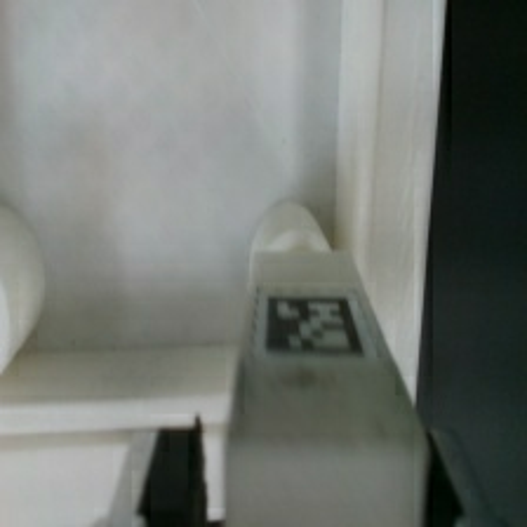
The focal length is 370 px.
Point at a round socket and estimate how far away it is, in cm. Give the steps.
Position in the image: (295, 229)
Opposite edges: (251, 246), (316, 223)
Size in the image = √((316 − 251)² + (246 − 223)²) = 69 px
Real size ≈ 2.7 cm
Distance = focal length × real size / size in the image = 370 × 2.7 / 69 = 14.5 cm
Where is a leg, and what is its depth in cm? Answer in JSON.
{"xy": [311, 354], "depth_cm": 8.1}
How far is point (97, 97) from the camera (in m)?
0.142
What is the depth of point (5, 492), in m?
0.138
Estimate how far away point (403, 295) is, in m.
0.138
